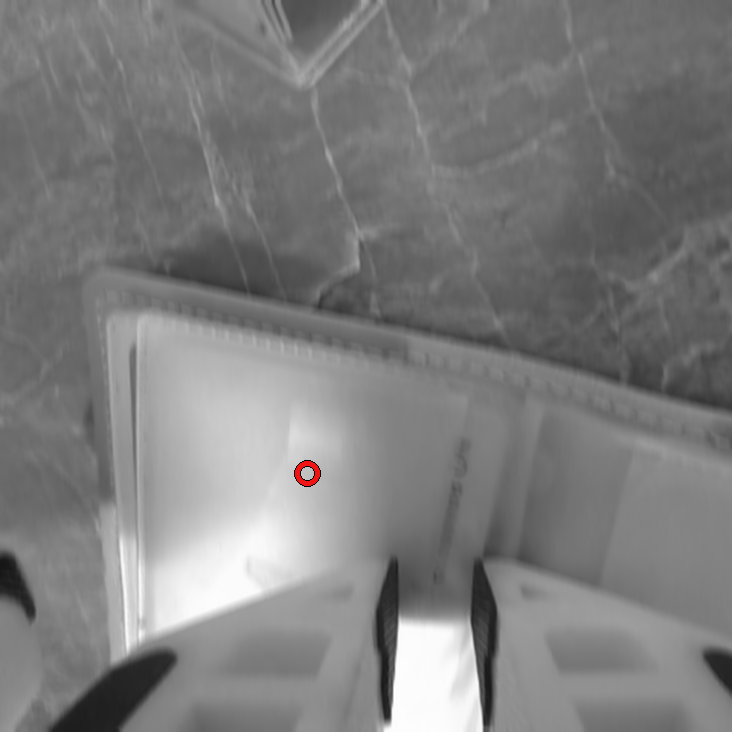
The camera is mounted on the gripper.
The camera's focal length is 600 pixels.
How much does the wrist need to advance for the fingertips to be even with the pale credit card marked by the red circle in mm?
9
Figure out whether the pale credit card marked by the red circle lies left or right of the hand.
left
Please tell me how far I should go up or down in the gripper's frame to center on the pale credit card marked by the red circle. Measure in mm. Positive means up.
15
